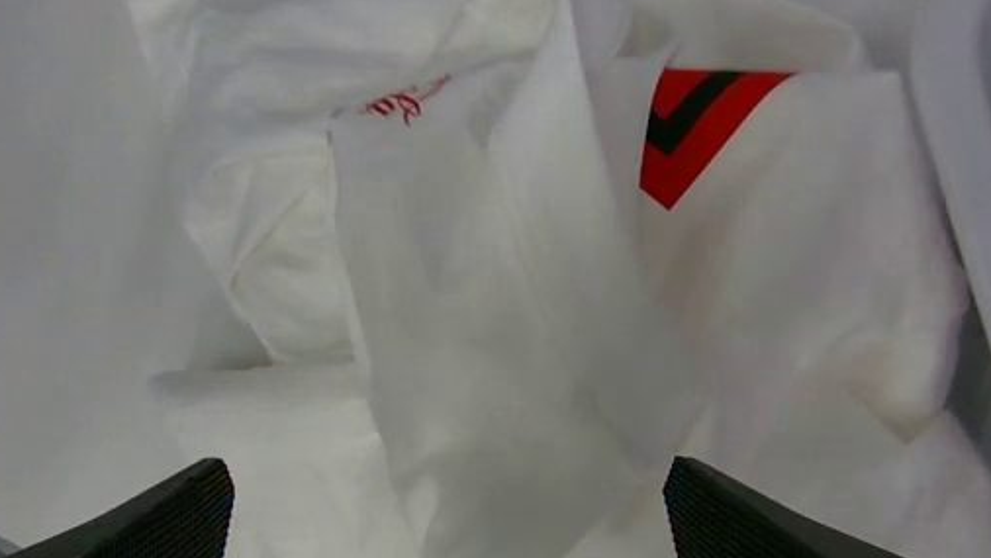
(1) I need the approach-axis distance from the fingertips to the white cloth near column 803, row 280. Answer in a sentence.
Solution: The axial distance from the jaws to the white cloth near column 803, row 280 is 2.1 inches.
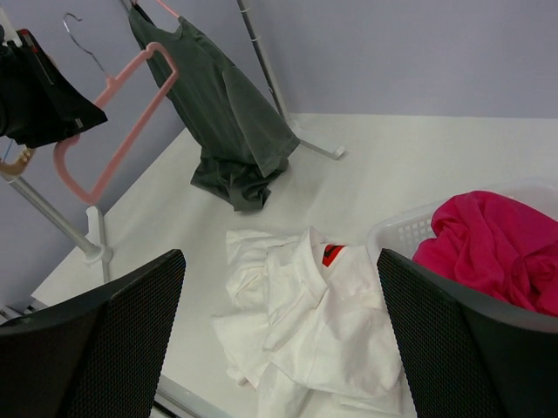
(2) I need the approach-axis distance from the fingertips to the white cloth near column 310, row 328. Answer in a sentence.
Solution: The axial distance from the jaws to the white cloth near column 310, row 328 is 3.0 inches.
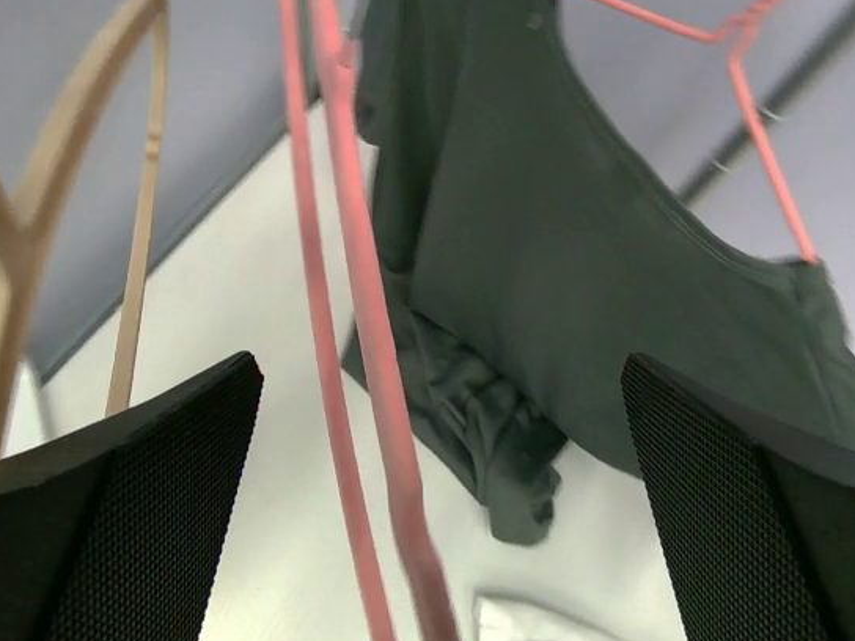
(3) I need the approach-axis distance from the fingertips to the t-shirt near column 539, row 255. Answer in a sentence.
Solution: The axial distance from the jaws to the t-shirt near column 539, row 255 is 7.8 inches.
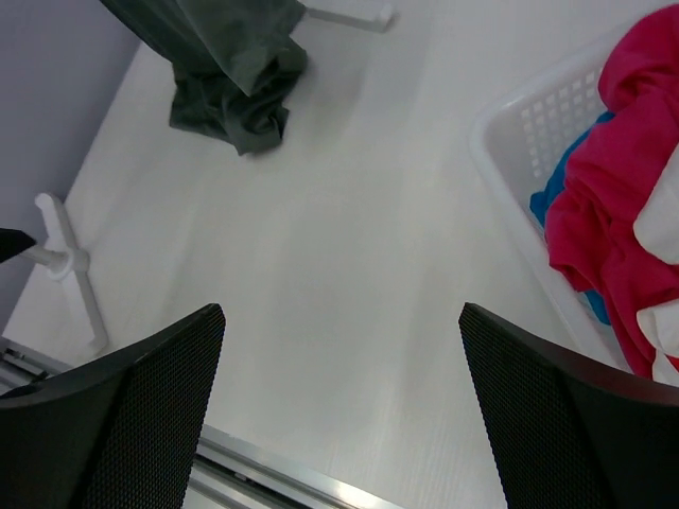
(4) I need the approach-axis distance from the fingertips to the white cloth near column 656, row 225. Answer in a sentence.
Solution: The axial distance from the jaws to the white cloth near column 656, row 225 is 2.6 inches.
